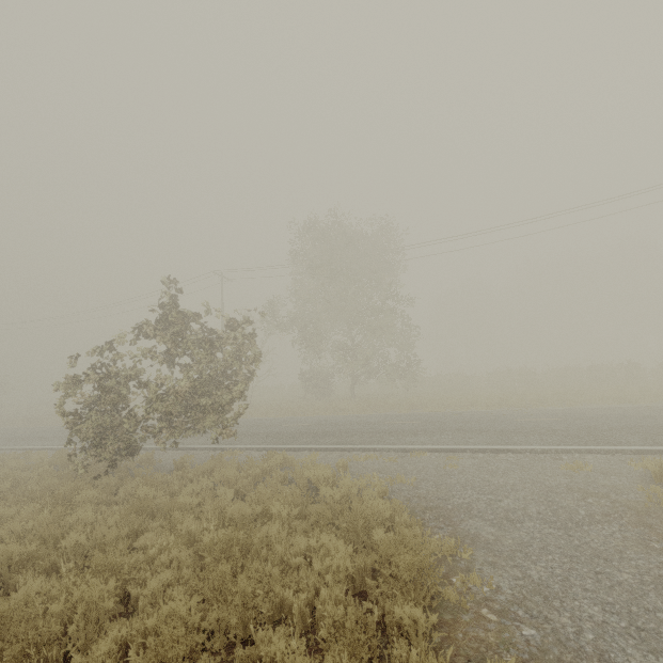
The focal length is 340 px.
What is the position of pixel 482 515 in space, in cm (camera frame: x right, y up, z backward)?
(280, -342, -634)

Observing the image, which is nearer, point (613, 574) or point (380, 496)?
point (613, 574)

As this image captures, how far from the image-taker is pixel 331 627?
11.5 feet

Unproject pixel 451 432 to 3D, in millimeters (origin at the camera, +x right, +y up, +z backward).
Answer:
(4130, -3524, -11803)

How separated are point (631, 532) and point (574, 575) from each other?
70.7 inches

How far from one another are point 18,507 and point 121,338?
4666 millimetres

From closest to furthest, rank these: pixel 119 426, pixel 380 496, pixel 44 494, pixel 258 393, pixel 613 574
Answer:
1. pixel 613 574
2. pixel 380 496
3. pixel 44 494
4. pixel 119 426
5. pixel 258 393

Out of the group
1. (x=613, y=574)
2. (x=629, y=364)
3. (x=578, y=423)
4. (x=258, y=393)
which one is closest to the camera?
(x=613, y=574)

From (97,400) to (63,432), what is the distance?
15.0m

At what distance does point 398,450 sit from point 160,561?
23.9ft

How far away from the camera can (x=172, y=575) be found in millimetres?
4896

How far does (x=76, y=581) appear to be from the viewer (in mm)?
4354

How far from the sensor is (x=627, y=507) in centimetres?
598

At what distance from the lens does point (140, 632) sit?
12.2ft

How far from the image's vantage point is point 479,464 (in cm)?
886

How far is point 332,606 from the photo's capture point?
3818 mm

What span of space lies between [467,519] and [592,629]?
2.67m

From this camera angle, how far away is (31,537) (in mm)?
5638

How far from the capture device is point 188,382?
32.8ft

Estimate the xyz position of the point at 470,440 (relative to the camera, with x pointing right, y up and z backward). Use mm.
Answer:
(4350, -3432, -10710)

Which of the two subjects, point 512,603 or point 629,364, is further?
point 629,364

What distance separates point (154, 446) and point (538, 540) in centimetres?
1409

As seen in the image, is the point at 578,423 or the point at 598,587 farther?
the point at 578,423
